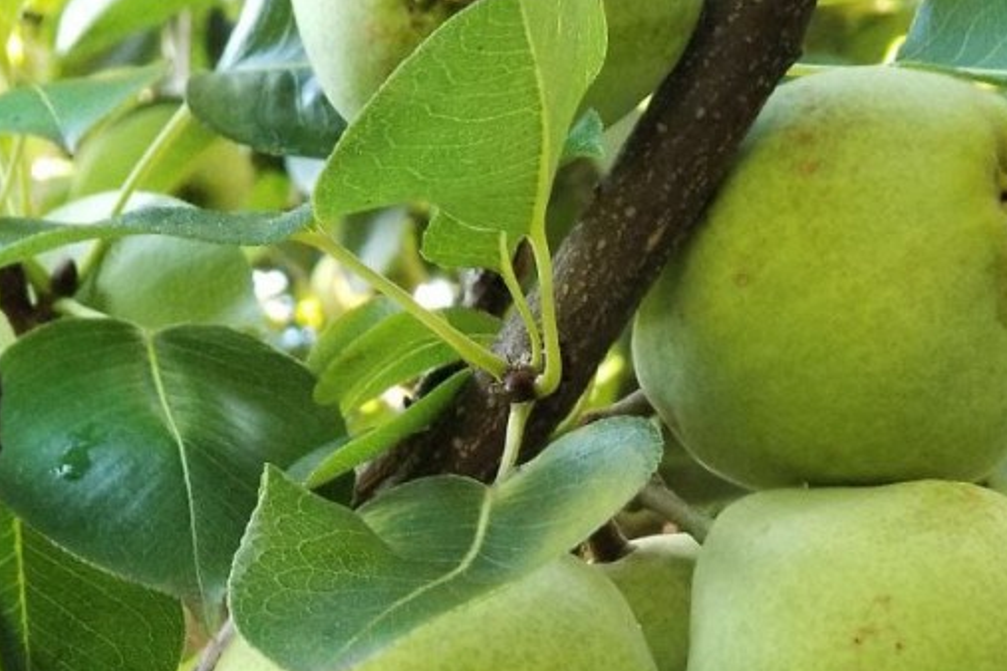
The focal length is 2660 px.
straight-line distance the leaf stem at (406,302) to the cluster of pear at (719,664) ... 7.1 cm
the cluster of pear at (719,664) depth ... 38.5 cm
